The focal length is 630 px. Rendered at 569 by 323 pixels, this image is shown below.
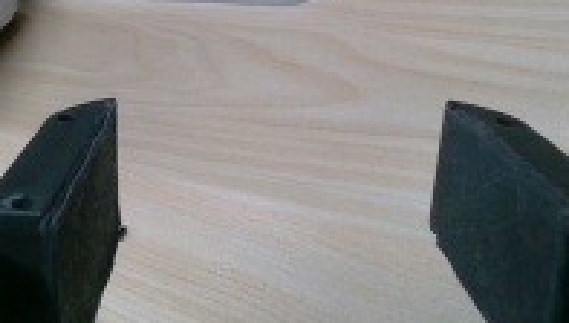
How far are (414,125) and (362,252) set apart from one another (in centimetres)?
4.6

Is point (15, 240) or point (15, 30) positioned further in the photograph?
point (15, 30)

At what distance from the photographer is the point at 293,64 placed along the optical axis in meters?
0.237

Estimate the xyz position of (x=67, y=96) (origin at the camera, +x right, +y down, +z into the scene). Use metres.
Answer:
(-0.099, -0.029, 0.276)

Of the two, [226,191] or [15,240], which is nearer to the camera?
[15,240]

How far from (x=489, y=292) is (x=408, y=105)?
0.122 metres

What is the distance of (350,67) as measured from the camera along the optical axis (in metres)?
0.226

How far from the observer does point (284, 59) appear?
9.49 inches

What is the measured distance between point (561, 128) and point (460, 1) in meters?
0.067

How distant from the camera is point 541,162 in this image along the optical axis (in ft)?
0.265

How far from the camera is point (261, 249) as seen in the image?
19.3cm

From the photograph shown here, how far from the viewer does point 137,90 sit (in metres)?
0.261

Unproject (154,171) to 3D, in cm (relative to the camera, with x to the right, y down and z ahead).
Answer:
(-4.8, 0.4, 22.8)

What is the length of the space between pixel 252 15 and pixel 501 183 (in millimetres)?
196

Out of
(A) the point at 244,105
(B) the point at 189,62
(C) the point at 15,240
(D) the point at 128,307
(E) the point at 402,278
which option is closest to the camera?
(C) the point at 15,240

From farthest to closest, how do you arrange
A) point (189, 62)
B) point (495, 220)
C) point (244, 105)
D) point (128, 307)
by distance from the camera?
point (189, 62) > point (244, 105) > point (128, 307) > point (495, 220)

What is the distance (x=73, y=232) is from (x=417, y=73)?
160mm

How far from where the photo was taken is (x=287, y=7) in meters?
0.261

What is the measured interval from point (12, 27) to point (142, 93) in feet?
0.433

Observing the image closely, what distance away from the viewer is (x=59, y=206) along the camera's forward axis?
71mm

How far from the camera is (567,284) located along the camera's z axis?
0.074 m

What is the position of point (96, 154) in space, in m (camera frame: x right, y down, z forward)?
(-0.026, -0.001, 0.086)
